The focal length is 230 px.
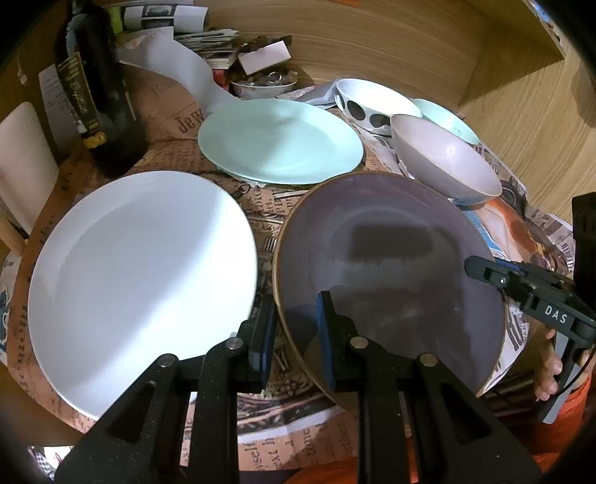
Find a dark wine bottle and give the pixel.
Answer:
[97, 93]

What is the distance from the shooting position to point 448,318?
0.140 meters

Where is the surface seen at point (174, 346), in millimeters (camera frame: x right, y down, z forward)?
(-72, 62, 109)

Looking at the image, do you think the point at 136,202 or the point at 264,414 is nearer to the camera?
the point at 264,414

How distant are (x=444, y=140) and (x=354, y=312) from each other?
277mm

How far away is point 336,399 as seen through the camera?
0.086m

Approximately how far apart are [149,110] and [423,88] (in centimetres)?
50.9

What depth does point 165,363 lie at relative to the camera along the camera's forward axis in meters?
0.062

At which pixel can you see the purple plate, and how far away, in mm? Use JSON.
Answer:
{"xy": [387, 268], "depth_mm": 159}

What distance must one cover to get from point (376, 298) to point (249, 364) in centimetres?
10.1

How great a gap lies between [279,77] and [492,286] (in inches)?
14.32

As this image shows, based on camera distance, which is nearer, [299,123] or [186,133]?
[186,133]

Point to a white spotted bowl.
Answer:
(373, 104)

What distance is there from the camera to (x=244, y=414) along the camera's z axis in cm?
9.7

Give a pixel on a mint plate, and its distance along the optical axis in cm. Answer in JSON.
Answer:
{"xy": [279, 142], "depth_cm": 24.2}

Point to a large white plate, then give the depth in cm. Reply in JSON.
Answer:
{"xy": [138, 283], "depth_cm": 12.7}

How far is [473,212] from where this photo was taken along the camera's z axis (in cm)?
22.3

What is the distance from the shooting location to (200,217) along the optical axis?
0.156 m

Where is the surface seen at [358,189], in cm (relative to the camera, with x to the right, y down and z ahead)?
(4.8, -4.0, 17.6)

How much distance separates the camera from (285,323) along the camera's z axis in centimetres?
10.9

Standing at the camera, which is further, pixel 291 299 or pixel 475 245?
pixel 475 245

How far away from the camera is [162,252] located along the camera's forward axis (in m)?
0.143
